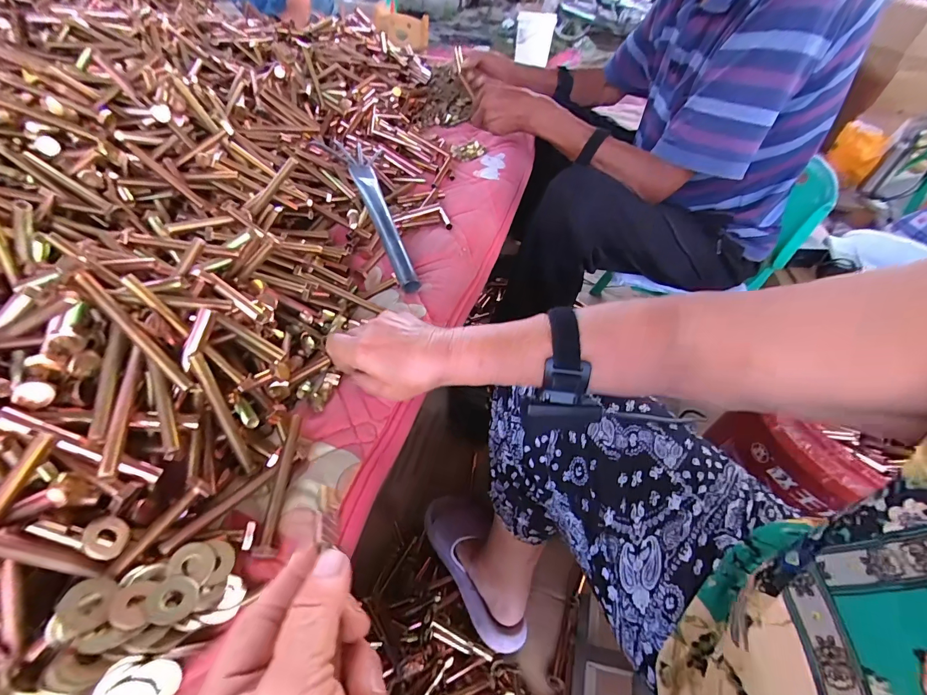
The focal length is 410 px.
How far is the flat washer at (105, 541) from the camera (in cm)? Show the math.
Opposite edges: (80, 538), (129, 538)
Physical size ≈ 2.9 cm
Size in the image = 129 - 80 = 49 px
Depth = focal length × physical size / size in the image = 410 × 2.9 / 49 = 24.3 cm
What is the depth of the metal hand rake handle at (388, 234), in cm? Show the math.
Opposite edges: (357, 161), (414, 292)
Physical size ≈ 18.5 cm
Size in the image = √((414 - 357)² + (292 - 161)²) = 143 px
Depth = focal length × physical size / size in the image = 410 × 18.5 / 143 = 53.0 cm
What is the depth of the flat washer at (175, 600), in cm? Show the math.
Opposite edges: (145, 600), (198, 600)
Physical size ≈ 3.0 cm
Size in the image = 198 - 145 = 53 px
Depth = focal length × physical size / size in the image = 410 × 3.0 / 53 = 23.2 cm
